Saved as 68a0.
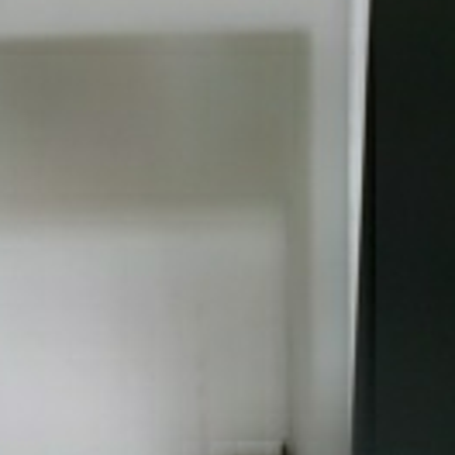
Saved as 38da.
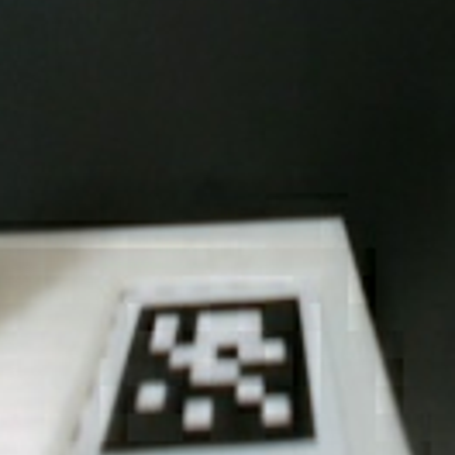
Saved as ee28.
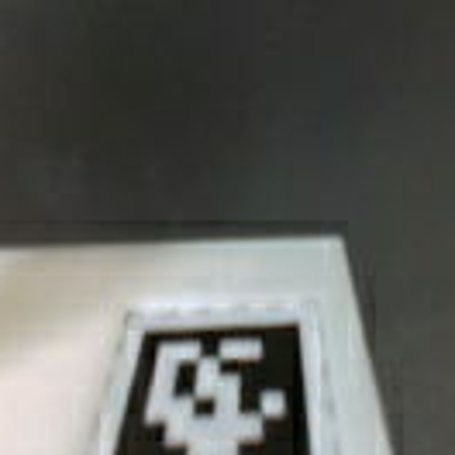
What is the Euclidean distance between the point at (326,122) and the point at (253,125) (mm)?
My estimate is 21 millimetres.
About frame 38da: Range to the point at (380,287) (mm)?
Its depth is about 94 millimetres.
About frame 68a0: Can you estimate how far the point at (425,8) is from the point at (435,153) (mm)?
roughly 27 millimetres
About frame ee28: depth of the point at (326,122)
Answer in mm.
157 millimetres.
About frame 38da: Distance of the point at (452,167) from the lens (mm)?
About 90 millimetres from the camera.
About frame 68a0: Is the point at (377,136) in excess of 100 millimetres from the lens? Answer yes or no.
Yes
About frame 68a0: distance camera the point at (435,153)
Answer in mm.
174 millimetres.
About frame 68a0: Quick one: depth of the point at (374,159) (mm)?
174 millimetres or so.
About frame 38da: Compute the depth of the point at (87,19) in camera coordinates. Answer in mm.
Maybe 89 millimetres.
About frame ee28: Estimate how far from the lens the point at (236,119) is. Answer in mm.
158 millimetres.
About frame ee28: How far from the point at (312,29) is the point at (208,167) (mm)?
The distance is about 37 millimetres.
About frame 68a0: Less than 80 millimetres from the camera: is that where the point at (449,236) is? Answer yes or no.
No
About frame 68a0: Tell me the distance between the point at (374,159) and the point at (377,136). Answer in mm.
Around 5 millimetres.
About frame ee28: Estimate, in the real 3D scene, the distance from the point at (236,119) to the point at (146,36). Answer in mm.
About 28 millimetres, straight-line.
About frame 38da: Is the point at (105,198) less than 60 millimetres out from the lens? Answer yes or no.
No
